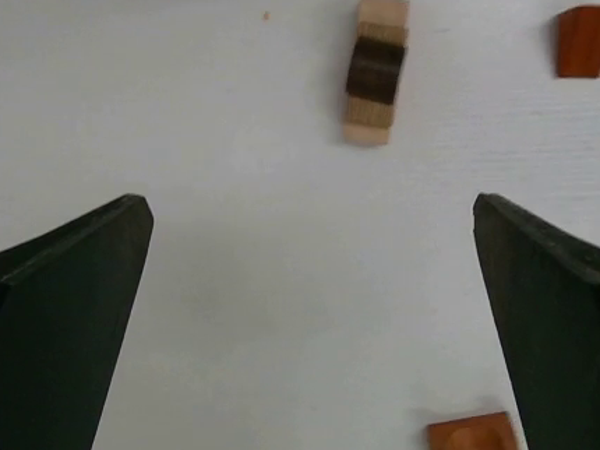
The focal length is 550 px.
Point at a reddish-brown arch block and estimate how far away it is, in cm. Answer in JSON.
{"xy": [473, 445], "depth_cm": 38.3}
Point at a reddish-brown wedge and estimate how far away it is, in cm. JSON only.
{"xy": [589, 39], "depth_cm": 34.6}
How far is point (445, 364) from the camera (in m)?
0.40
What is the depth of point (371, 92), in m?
0.34
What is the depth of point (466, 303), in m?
0.39
